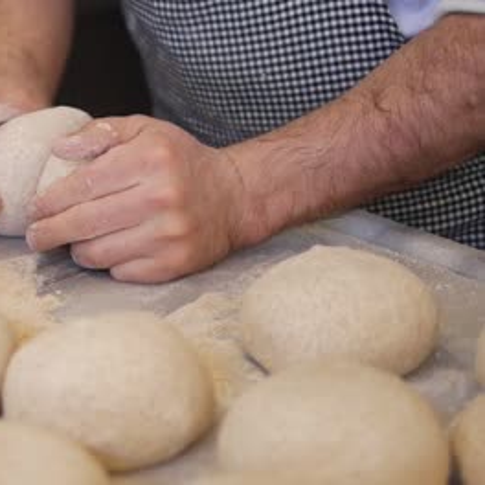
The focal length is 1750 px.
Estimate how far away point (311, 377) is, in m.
1.001
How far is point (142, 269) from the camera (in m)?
1.207
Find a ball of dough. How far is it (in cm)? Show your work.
Location: (112, 388)
Opposite edges: (8, 370), (212, 405)
Size in pixels = sqrt((212 - 8)**2 + (405 - 370)**2) = 207 px
Actual size ~ 12.0 cm
Distance from the camera = focal length * actual size / size in pixels = 1750 * 12.0 / 207 = 101.4 cm
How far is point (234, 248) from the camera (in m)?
1.238
